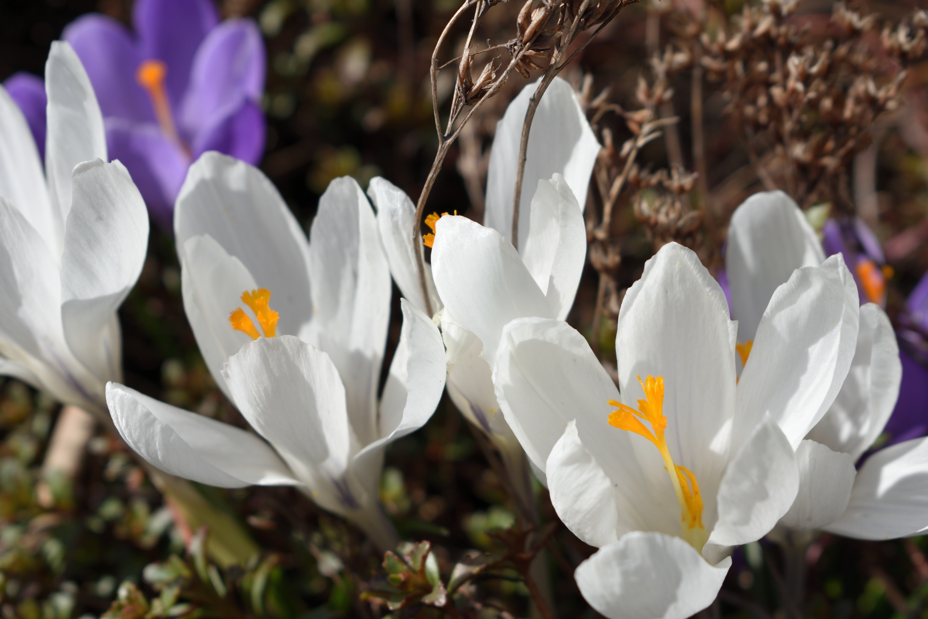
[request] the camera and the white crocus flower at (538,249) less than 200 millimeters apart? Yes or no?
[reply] Yes.
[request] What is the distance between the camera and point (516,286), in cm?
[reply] 11.8 centimeters.
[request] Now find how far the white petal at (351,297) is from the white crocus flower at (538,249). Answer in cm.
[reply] 3.0 centimeters.
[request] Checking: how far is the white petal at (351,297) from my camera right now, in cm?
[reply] 14.4 centimeters.
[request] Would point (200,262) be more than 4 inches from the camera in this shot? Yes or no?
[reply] Yes.
